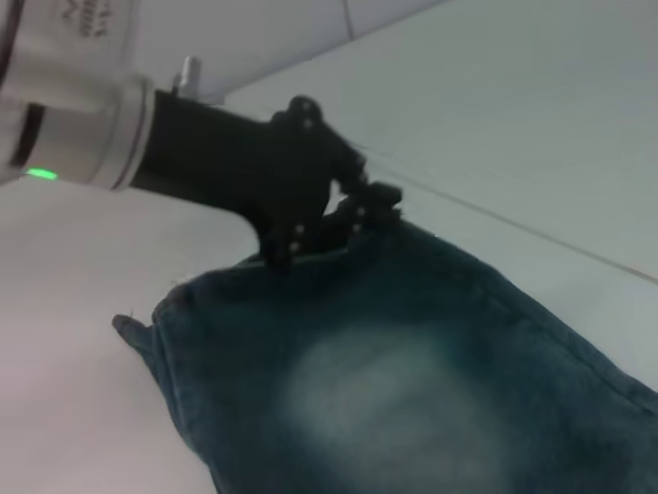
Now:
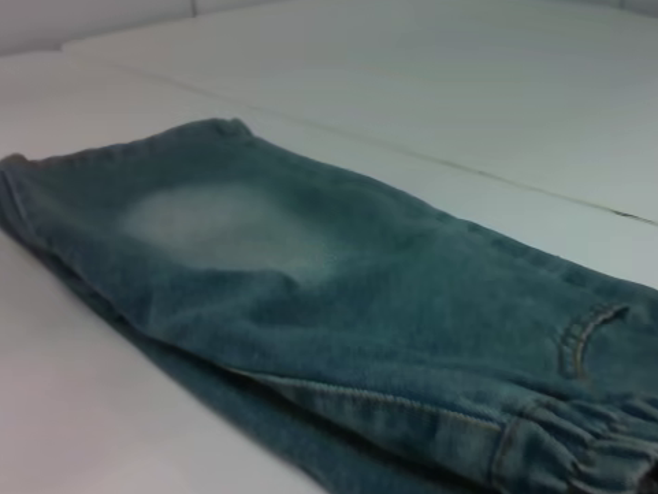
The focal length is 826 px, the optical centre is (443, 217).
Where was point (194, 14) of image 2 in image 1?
[351, 37]
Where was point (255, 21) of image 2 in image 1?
[413, 34]
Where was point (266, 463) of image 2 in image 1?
out of view
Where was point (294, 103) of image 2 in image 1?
[457, 171]
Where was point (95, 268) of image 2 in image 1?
[256, 491]
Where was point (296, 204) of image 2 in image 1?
[464, 361]
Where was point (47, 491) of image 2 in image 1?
out of view
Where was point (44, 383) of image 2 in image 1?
out of view
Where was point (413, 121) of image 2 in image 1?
[591, 195]
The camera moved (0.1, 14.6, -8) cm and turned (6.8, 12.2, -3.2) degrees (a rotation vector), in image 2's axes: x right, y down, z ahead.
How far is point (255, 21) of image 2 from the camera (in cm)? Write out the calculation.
Match in image 1: (413, 34)
Lens distortion: small
Without the rotation = (413, 34) rotated by (-6.8, -12.2, 3.2) degrees = (243, 125)
Shift in y = 125 - 21 = 104 px
Pixels from centre = 125 - 217 = -92 px
Depth = (focal length × move down - pixels from centre × move ahead) / shift = (826 × 14.6 - (-92) × (-8)) / 104 = (12059.6 - 736) / 104 = 11323.6 / 104 = 108.9 cm
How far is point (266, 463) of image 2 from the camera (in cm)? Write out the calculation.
Match in image 1: out of view, so can't triangulate
Estimated depth ≈ 32.6 cm
